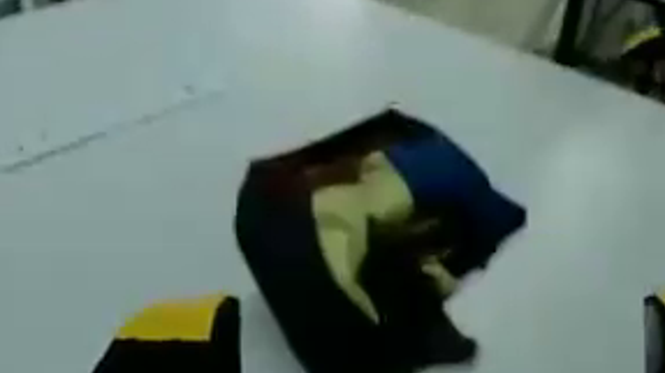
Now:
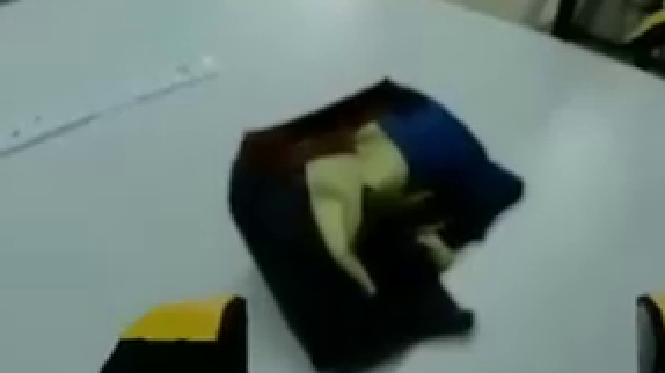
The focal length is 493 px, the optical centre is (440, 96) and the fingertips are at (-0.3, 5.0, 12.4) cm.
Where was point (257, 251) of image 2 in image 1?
[262, 279]
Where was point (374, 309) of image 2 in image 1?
[378, 337]
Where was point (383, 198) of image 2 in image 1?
[388, 227]
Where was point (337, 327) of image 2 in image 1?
[342, 355]
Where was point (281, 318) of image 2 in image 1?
[286, 346]
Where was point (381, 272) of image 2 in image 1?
[385, 300]
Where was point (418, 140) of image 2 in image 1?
[422, 169]
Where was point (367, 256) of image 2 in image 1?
[371, 284]
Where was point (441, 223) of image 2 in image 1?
[444, 252]
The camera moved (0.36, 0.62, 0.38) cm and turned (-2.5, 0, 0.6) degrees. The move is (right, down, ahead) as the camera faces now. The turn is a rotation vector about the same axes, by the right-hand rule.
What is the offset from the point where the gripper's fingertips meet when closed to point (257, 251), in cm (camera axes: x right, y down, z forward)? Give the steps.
Same point in image 1: (262, 279)
Lens distortion: too large to triangulate
Estimated depth ≈ 25.9 cm
Right of the camera ≈ -10.5 cm
Down from the camera ≈ 8.9 cm
From the fingertips = (right, down, depth) - fingertips = (-10.5, 8.9, 25.9) - (-0.3, 5.0, 12.4) = (-10.2, 3.9, 13.5) cm
Between the fingers? no
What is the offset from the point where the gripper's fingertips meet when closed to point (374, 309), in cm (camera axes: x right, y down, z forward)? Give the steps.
Same point in image 1: (378, 337)
Lens distortion: too large to triangulate
Estimated depth ≈ 25.5 cm
Right of the camera ≈ -3.7 cm
Down from the camera ≈ 11.9 cm
From the fingertips = (right, down, depth) - fingertips = (-3.7, 11.9, 25.5) - (-0.3, 5.0, 12.4) = (-3.4, 6.9, 13.1) cm
Between the fingers? no
